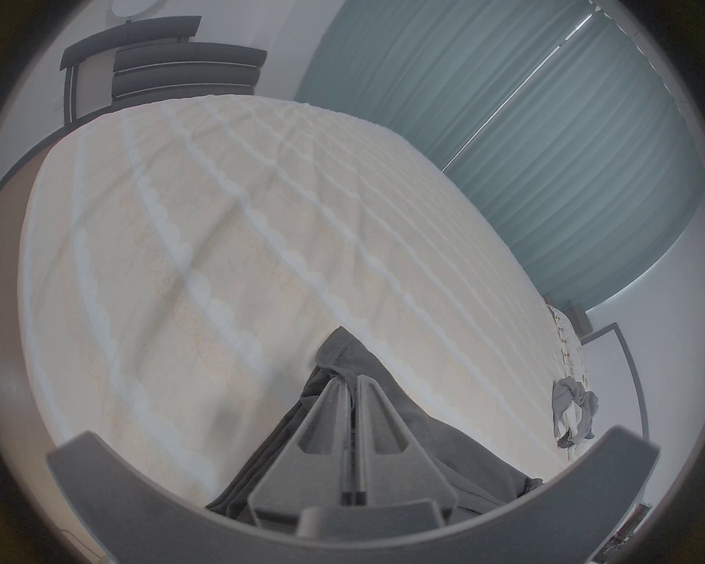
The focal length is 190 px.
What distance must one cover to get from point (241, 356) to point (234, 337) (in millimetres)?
13

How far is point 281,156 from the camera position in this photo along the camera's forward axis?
0.23 m

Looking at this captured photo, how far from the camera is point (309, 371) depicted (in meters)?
0.12

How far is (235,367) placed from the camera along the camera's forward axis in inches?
4.00

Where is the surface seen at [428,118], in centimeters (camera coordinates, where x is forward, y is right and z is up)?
(104.9, 55.1, 117.5)

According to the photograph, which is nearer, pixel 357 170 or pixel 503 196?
pixel 357 170

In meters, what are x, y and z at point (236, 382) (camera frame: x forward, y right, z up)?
(0.097, -0.070, -0.061)

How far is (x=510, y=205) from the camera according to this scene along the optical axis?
3.447 feet

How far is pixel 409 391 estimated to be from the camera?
15.2 cm

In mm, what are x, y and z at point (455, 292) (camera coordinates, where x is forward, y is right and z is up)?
(278, 162, -16)

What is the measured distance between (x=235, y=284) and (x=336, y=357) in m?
0.09

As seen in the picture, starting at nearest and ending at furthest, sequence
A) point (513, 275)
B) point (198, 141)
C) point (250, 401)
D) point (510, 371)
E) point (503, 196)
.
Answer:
point (250, 401) < point (198, 141) < point (510, 371) < point (513, 275) < point (503, 196)

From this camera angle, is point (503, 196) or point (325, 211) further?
point (503, 196)

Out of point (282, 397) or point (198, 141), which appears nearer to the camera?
point (282, 397)

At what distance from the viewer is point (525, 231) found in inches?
41.91

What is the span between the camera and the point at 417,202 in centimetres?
39.4

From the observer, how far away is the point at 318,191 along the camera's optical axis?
8.86 inches

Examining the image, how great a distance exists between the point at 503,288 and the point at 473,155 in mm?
1144

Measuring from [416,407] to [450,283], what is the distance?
0.682 feet

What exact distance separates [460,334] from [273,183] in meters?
0.30

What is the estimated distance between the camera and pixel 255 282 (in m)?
0.13

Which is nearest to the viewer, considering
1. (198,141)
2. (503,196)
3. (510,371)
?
(198,141)

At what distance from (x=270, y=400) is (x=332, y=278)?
0.356 feet
